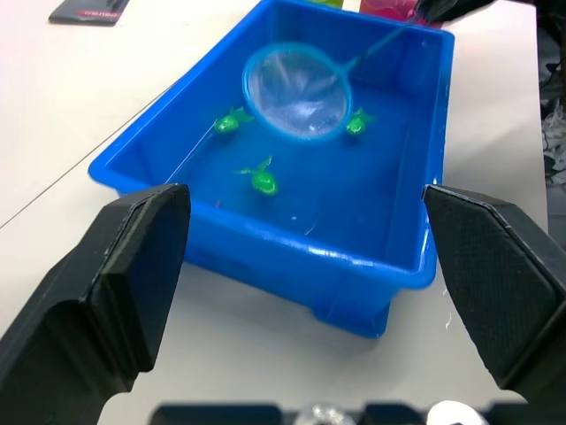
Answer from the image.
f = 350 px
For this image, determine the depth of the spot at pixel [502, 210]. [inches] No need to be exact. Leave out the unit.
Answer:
3
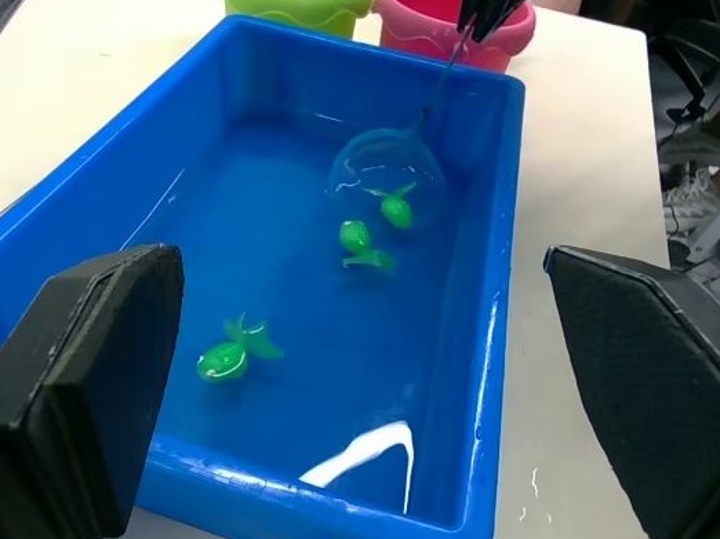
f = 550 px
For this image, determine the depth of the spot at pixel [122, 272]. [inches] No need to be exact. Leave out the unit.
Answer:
3
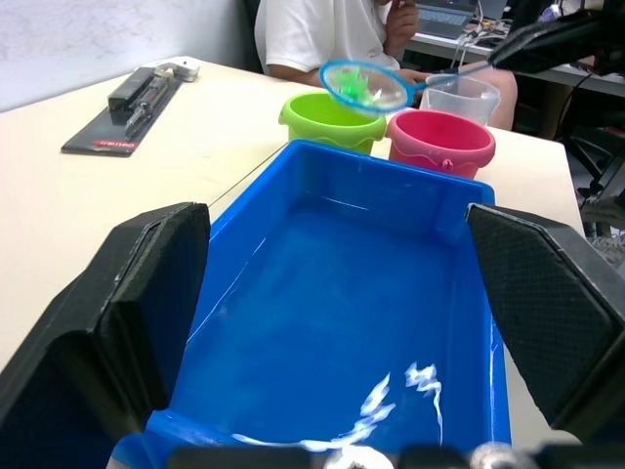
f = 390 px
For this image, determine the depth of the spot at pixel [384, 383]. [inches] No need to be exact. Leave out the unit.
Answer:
10
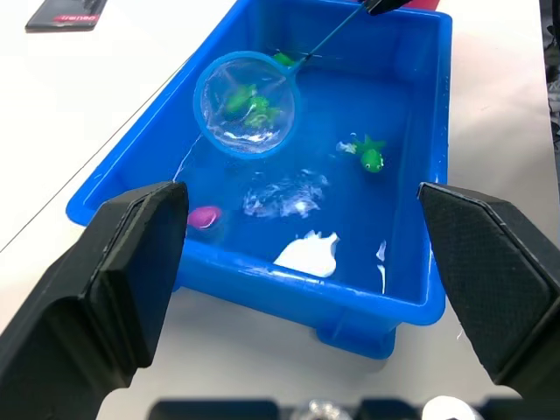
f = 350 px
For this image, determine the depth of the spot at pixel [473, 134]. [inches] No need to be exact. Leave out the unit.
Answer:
13
